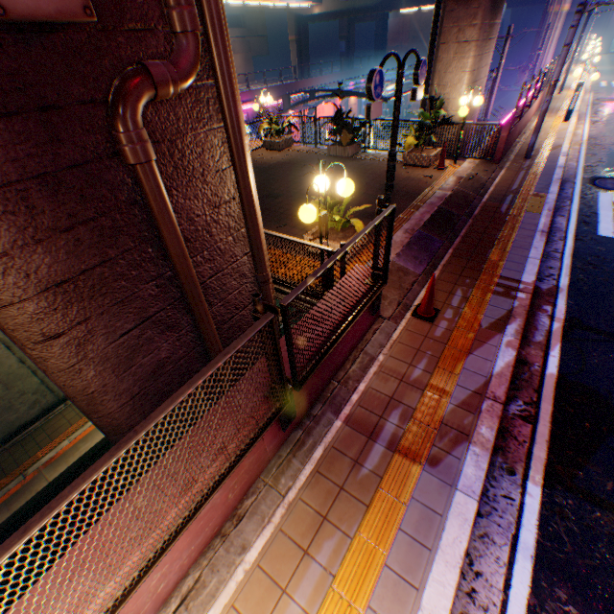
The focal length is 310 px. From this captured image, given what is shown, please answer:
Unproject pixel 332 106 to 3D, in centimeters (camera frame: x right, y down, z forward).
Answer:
(322, -2535, 3891)

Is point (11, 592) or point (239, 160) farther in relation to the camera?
point (11, 592)

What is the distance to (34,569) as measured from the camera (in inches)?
349

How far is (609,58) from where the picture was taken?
43031 millimetres

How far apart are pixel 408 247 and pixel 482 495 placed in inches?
193

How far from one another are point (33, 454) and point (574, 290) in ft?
52.8

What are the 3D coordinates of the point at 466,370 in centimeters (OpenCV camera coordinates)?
(236, 94, 454)

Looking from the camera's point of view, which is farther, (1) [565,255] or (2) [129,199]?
(1) [565,255]

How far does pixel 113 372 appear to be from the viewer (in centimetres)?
328

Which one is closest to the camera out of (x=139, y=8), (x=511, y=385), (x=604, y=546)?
(x=139, y=8)

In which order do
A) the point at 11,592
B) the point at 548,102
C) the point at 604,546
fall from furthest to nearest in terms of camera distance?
the point at 548,102, the point at 11,592, the point at 604,546

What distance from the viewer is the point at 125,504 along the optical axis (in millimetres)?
2555

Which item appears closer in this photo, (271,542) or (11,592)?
(271,542)

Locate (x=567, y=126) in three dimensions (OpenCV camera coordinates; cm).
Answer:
(1275, -885, 1503)

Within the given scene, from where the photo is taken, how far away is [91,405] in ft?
10.8

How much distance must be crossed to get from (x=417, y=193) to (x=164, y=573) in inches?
394

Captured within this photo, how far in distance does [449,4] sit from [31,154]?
13293 millimetres

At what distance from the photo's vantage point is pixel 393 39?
44.6 metres

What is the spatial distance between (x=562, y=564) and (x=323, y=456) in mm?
2503

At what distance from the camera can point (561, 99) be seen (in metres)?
20.6

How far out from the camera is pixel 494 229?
25.3 ft

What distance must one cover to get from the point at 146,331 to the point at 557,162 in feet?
47.4

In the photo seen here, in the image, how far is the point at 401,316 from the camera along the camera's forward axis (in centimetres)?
552
